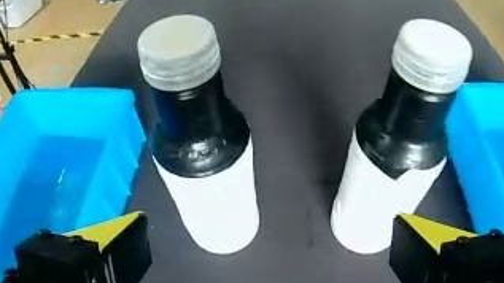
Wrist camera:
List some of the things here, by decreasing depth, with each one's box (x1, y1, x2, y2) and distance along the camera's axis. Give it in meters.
black and white bottle: [331, 19, 472, 254], 0.182 m
black and white bottle: [137, 14, 259, 254], 0.180 m

